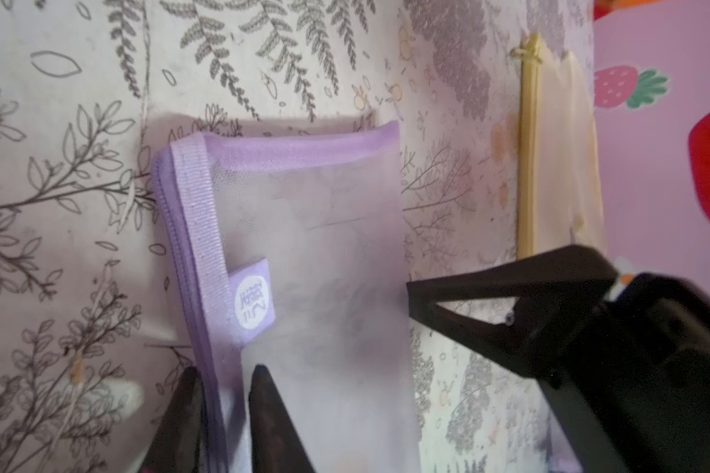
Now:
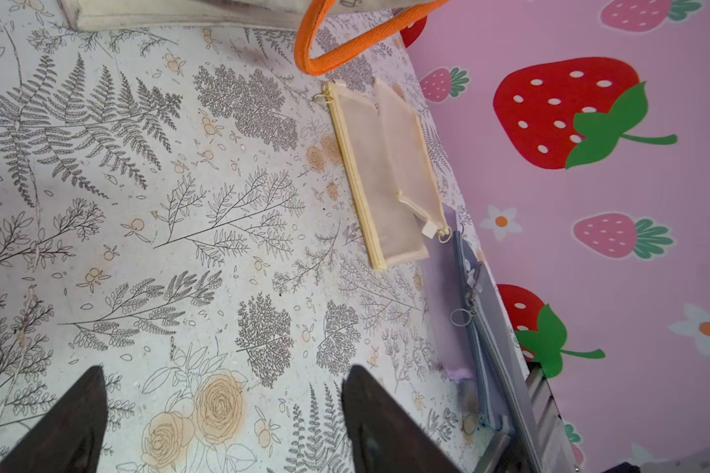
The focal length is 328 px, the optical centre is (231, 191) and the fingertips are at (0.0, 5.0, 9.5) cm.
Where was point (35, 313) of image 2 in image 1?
[109, 319]
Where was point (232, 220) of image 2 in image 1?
[403, 209]
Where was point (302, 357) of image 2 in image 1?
[435, 427]
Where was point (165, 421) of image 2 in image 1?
out of view
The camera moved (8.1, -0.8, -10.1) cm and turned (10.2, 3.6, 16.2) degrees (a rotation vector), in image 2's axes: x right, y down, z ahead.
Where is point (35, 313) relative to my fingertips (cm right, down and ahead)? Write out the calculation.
Same point in image 1: (109, 319)
Lens distortion: small
Without the rotation = (109, 319) rotated by (-10.2, -3.6, -16.2) degrees = (126, 433)
Disparity in y = 433 - 313 = 120 px
Pixels from centre = 433 - 191 = 242 px
Depth = (focal length × move down - pixels from centre × move ahead) / disparity = (328 × (-0.8) - 242 × (-10.1)) / 120 = (-262.4 - (-2444.2)) / 120 = 2181.8 / 120 = 18.2 cm
Right of the camera ≈ -10.8 cm
Down from the camera ≈ 6.3 cm
Offset = (right, down, depth) - fingertips = (-10.8, 6.3, 18.2) - (0.0, 5.0, 9.5) = (-10.8, 1.3, 8.7) cm
Between the fingers? no
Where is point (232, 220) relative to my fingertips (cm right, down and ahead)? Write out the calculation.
Same point in image 1: (403, 209)
Lens distortion: small
Without the rotation = (403, 209) rotated by (-10.2, -3.6, -16.2) degrees = (386, 221)
Disparity in x = 386 - 232 = 154 px
Pixels from centre = 386 - 231 = 155 px
Depth = (focal length × move right - pixels from centre × move ahead) / disparity = (328 × 8.1 - 155 × (-10.1)) / 154 = (2656.8 - (-1565.5)) / 154 = 4222.3 / 154 = 27.4 cm
Right of the camera = (x - centre x) × depth / focal length = (232 - 231) × 27.4 / 328 = 0.1 cm
Down from the camera = (y - centre y) × depth / focal length = (220 - 191) × 27.4 / 328 = 2.4 cm
Offset = (right, down, depth) - fingertips = (0.1, 2.4, 27.4) - (0.0, 5.0, 9.5) = (0.1, -2.6, 17.9) cm
Between the fingers? no
